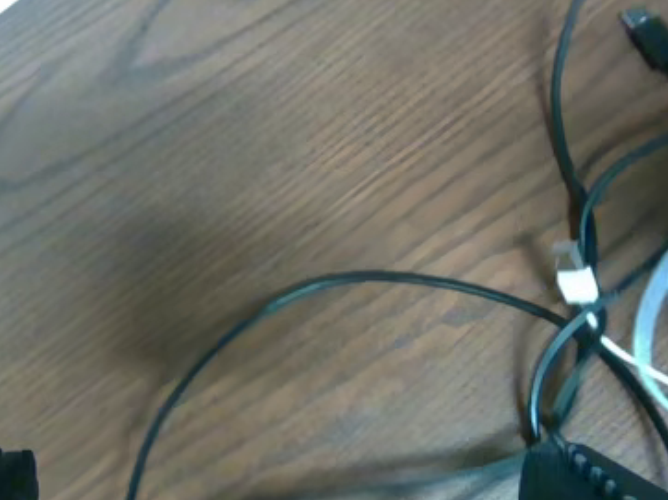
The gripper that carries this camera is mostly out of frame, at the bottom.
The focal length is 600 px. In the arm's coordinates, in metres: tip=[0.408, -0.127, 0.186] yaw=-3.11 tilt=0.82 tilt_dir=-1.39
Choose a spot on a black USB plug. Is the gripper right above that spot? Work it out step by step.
Black USB plug: pixel (659, 47)
Spot straight below the gripper: (343, 485)
Error right in the image: about 0.174 m
Error up in the image: about 0.219 m
Image right, in the arm's axes = (cos(yaw), sin(yaw)) = (cos(-3.11), sin(-3.11)) = (-1.000, -0.032)
Image up, in the arm's axes = (-sin(yaw), cos(yaw)) = (0.032, -1.000)
Move = error right * image right + error up * image up = 0.174 * (-1.000, -0.032) + 0.219 * (0.032, -1.000) = (-0.167, -0.225) m
Target = tip + move = (0.408, -0.127) + (-0.167, -0.225) = (0.241, -0.352) m
Length of the move = sqrt((-0.167)^2 + (-0.225)^2) = 0.280 m
Lined up (within 0.02 m)? 0.280 >= 0.02, so no
